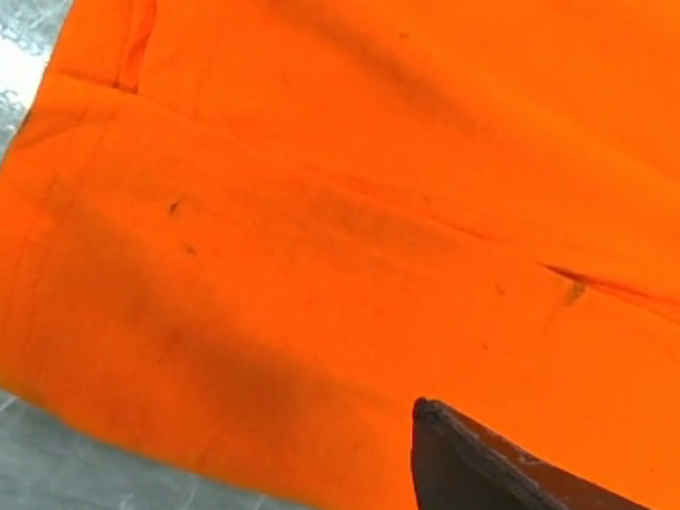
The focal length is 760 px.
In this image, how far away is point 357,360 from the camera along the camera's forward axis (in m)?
0.24

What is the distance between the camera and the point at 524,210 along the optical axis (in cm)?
26.0

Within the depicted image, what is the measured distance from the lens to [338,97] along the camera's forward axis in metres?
0.24

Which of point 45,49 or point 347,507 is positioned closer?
point 45,49

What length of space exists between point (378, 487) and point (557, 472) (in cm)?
15.2

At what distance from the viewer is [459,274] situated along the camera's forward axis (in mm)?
254

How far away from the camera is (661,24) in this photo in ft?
0.90

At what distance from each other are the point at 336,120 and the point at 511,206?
6.6 centimetres

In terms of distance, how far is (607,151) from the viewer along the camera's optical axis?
10.58 inches

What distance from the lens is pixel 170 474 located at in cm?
22.9

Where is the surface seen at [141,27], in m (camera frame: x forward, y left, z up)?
(0.212, 0.056, 0.064)

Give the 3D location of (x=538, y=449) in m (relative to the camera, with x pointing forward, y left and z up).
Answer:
(0.272, -0.069, -0.069)

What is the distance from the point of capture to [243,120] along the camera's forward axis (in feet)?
0.74

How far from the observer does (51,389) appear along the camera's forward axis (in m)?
0.20

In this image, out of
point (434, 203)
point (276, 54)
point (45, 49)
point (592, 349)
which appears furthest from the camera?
point (592, 349)

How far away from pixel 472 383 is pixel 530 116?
8.9 centimetres

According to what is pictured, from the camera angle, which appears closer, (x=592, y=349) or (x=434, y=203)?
(x=434, y=203)

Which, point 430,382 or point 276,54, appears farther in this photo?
point 430,382

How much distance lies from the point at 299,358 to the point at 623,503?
0.15 m

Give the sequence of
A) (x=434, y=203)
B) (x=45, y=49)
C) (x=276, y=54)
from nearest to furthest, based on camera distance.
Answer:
(x=45, y=49), (x=276, y=54), (x=434, y=203)

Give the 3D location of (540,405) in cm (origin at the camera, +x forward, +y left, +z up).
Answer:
(27.0, -6.8, -5.2)

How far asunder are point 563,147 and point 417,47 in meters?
0.06
